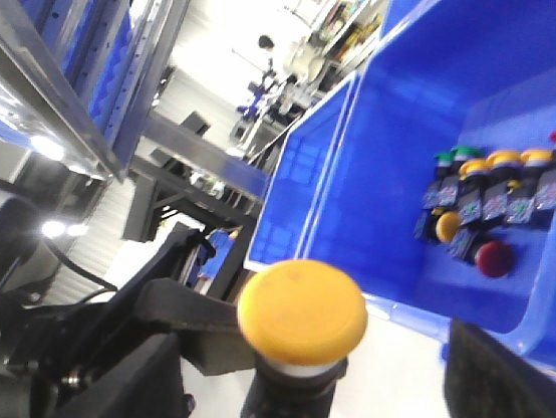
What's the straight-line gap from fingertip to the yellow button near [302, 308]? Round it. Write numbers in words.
Three centimetres
